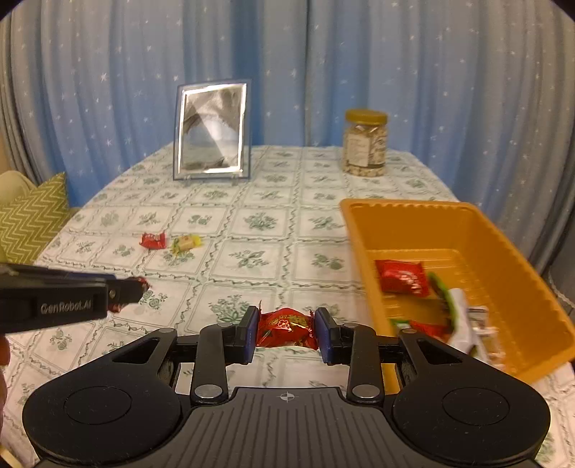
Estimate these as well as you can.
[request] Camera-to-pixel (112, 281) range? Answer in millimetres. Number only.
[reply] 149
[request] How much distance lies between pixel (468, 253) and pixel (191, 229), point to point? Answer in millimetres. Number only.
[reply] 416
[request] Which sits further from the lens, pixel (468, 253) or pixel (483, 354)?
[reply] pixel (468, 253)
[request] Camera distance of pixel (157, 311)? Answer in millimetres. Number only.
[reply] 271
[request] Pixel (184, 66) or pixel (191, 229): which one is farther away from the camera?
[reply] pixel (184, 66)
[request] Give me the range from the camera to pixel (95, 328). Answer in millimetres. Number only.
[reply] 243
